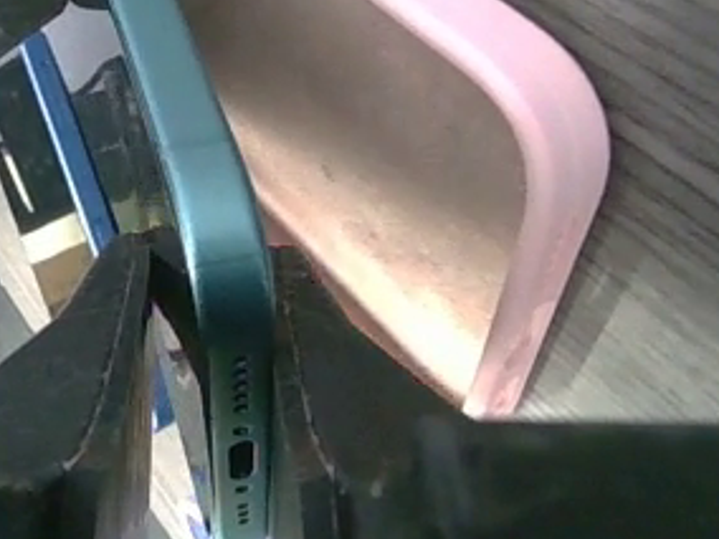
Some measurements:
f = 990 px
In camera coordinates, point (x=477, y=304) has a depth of 14.3 cm.
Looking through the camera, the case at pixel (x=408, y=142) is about 13.5 cm away.
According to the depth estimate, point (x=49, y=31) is 24.3 cm from the camera.
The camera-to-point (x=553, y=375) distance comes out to 14.5 cm.
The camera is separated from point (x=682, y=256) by 11.6 cm.
